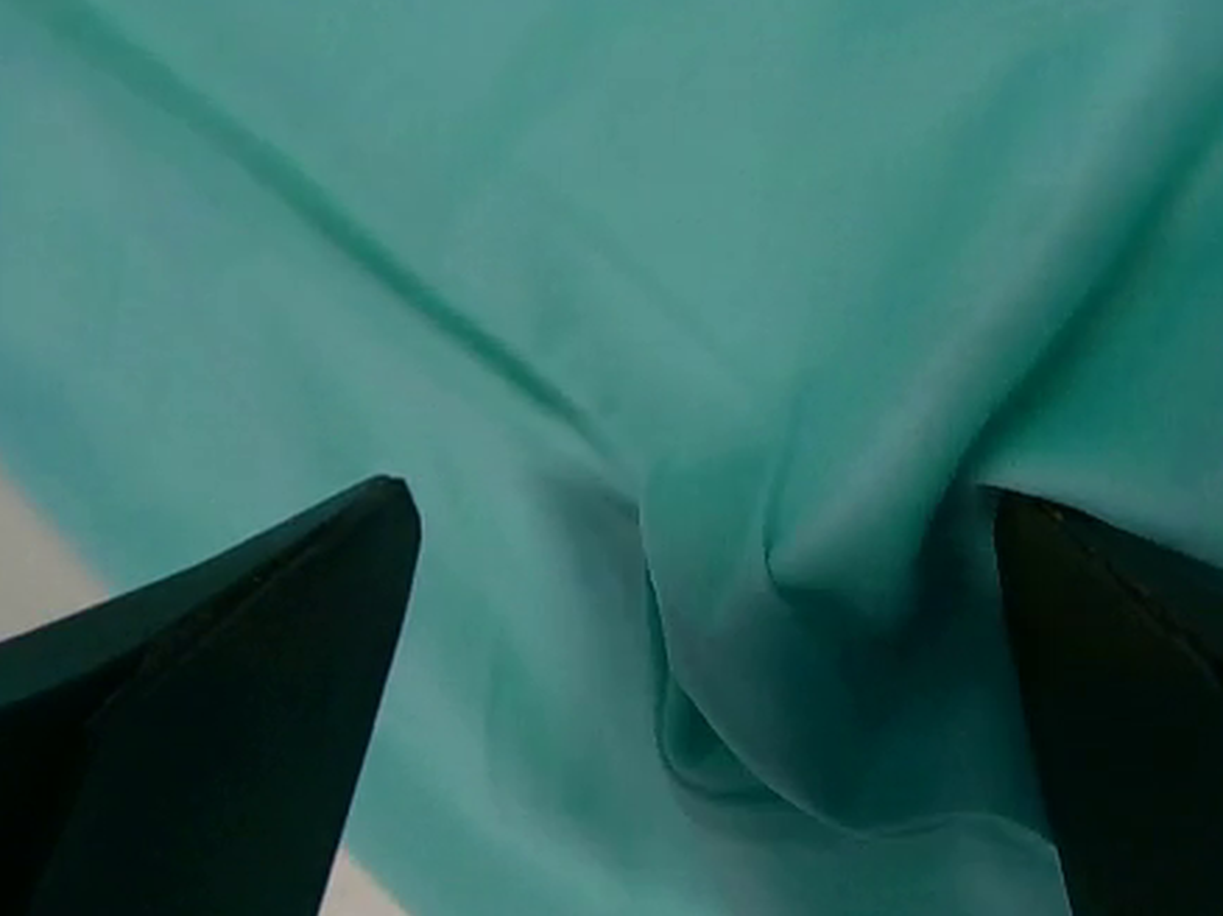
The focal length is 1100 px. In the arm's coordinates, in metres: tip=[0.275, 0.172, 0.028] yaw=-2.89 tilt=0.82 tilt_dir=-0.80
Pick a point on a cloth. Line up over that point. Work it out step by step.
Cloth: at (716, 138)
Going straight down, the gripper lands at: (738, 489)
Offset right in the image ≈ -0.007 m
Offset up in the image ≈ 0.049 m
Image right, in the arm's axes = (cos(yaw), sin(yaw)) = (cos(-2.89), sin(-2.89)) = (-0.969, -0.249)
Image up, in the arm's axes = (-sin(yaw), cos(yaw)) = (0.249, -0.969)
Move = offset right * image right + offset up * image up = -0.007 * (-0.969, -0.249) + 0.049 * (0.249, -0.969) = (0.019, -0.046) m
Goal = tip + move = (0.275, 0.172) + (0.019, -0.046) = (0.294, 0.126) m
Distance to move = sqrt(0.019^2 + (-0.046)^2) = 0.050 m
Lined up before the move (within 0.02 m)? 0.050 >= 0.02, so no
